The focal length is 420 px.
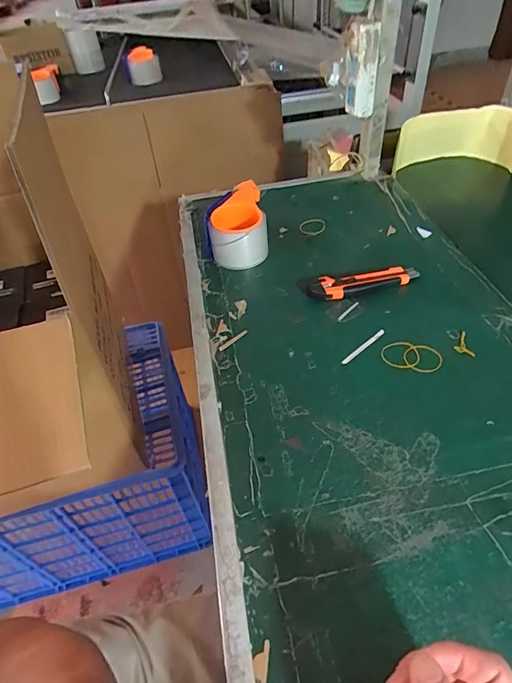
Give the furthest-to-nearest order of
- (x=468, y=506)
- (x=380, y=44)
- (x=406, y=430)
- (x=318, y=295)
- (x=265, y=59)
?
(x=265, y=59)
(x=380, y=44)
(x=318, y=295)
(x=406, y=430)
(x=468, y=506)

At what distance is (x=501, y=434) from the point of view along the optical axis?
421 mm

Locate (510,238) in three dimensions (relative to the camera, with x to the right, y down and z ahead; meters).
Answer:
(0.537, -0.218, 0.879)

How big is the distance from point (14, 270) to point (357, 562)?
831mm

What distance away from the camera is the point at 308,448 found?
1.395 ft

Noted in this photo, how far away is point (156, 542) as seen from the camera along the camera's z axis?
1.025 metres

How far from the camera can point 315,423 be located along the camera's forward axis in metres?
0.446

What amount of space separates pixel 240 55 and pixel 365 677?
1.687m

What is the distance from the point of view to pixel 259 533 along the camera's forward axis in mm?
371

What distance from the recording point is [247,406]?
18.52 inches

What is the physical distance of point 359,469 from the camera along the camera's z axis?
0.405 meters

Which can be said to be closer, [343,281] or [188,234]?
[343,281]

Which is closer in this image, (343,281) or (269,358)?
(269,358)

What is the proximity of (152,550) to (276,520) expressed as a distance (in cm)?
81.0

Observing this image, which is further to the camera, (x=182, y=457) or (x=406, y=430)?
(x=182, y=457)

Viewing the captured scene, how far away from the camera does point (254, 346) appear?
21.09 inches

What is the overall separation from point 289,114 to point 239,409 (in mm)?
1425

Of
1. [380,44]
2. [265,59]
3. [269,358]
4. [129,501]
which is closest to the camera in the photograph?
[269,358]

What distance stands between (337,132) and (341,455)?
91.6 centimetres

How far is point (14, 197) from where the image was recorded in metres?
0.745

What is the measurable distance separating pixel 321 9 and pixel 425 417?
266.7 centimetres

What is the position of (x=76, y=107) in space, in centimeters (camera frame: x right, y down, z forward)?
(-53.3, -69.4, 123.3)

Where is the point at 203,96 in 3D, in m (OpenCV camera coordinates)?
(-0.168, -0.785, 1.332)
